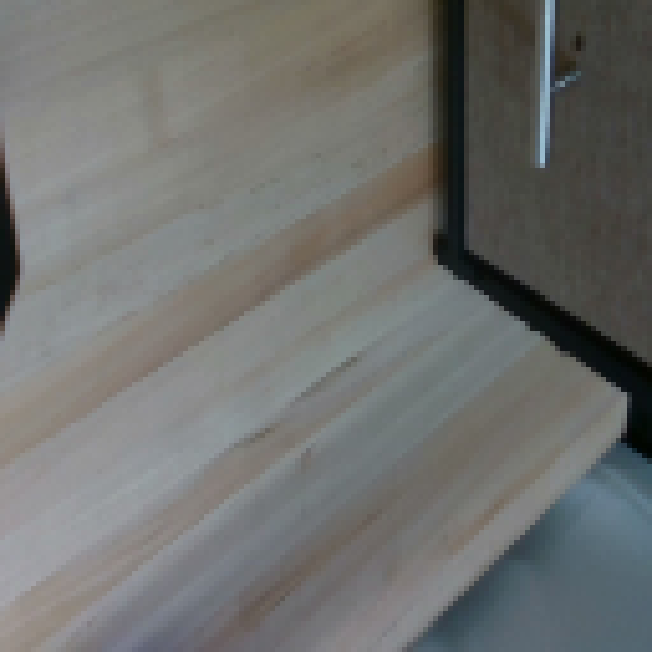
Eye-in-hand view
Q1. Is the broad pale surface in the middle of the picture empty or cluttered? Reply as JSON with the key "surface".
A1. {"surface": "empty"}

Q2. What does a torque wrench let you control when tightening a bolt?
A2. How much turning force is applied

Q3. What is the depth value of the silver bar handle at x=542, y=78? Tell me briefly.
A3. About 16.3 inches.

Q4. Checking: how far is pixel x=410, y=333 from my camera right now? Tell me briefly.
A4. 22.1 inches.

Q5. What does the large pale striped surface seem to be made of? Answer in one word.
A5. Wood

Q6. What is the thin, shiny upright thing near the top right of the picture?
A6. It looks like a silver bar handle.

